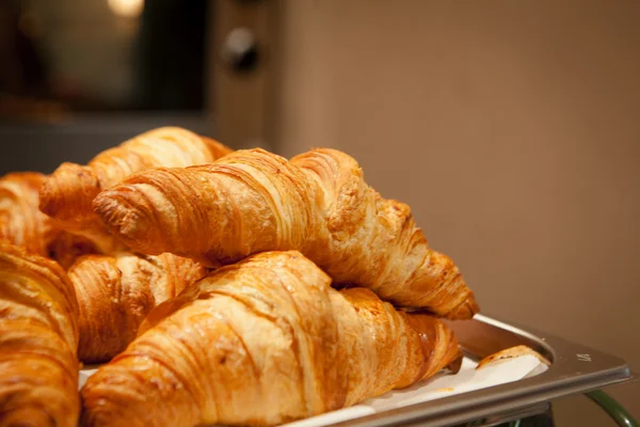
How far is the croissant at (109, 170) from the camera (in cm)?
48.6
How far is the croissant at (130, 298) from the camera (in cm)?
45.7
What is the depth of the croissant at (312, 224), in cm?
43.1
